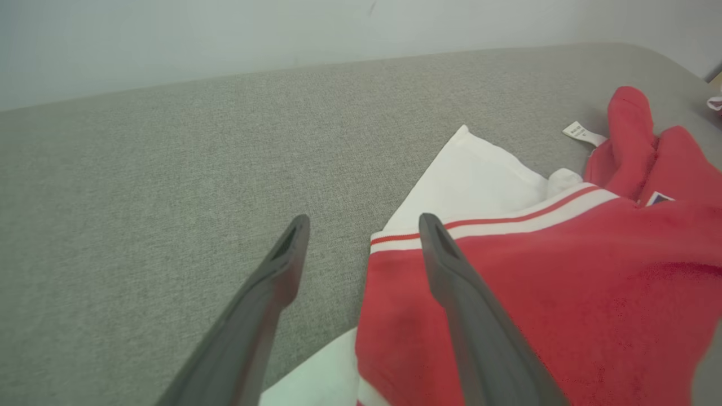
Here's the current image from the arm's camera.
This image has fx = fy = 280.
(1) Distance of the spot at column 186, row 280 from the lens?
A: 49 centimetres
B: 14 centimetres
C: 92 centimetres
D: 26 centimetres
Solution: B
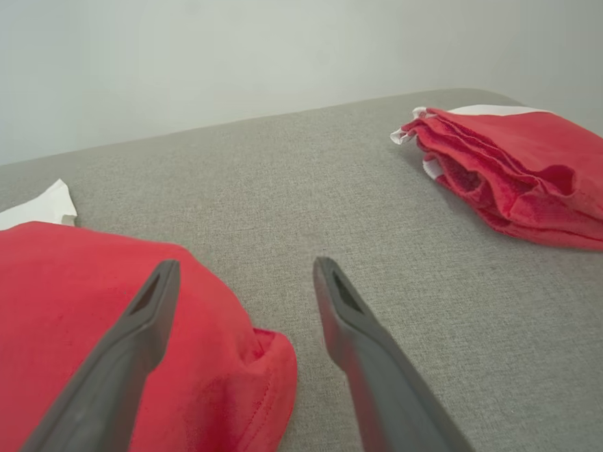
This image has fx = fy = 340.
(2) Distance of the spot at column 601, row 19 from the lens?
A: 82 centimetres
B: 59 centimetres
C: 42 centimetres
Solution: B
